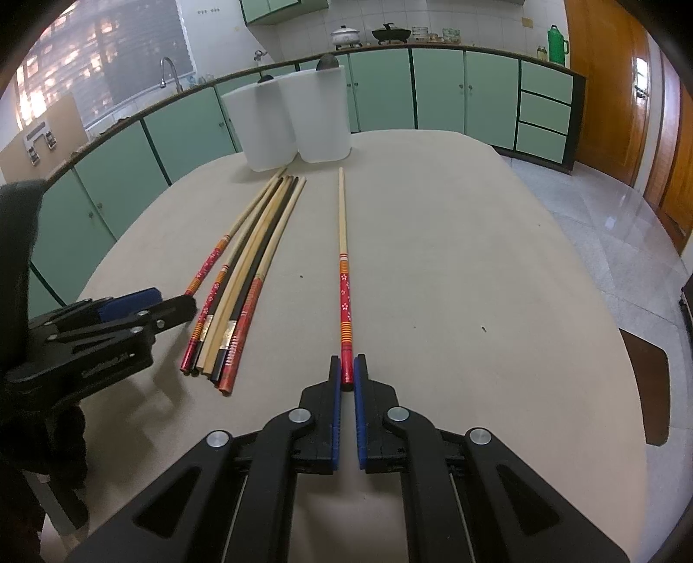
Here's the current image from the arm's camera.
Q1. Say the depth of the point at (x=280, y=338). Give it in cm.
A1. 14.6 cm

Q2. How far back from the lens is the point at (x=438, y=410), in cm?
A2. 10.7 cm

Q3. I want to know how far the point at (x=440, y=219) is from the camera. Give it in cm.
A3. 19.5 cm

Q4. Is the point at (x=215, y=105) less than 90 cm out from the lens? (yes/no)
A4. no

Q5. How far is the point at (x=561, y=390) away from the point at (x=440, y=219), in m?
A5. 0.151 m

